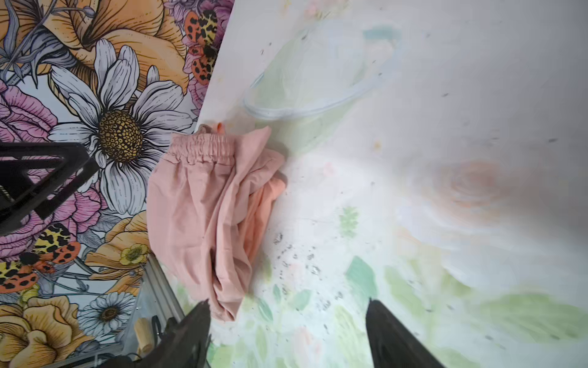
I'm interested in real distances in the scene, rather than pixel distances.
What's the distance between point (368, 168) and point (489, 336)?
Estimated: 157 mm.
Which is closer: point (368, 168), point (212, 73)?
The nearer one is point (368, 168).
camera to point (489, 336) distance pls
Depth: 152 mm.
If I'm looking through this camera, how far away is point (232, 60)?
Roughly 448 mm from the viewpoint.
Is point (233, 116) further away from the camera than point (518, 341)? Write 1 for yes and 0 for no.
1
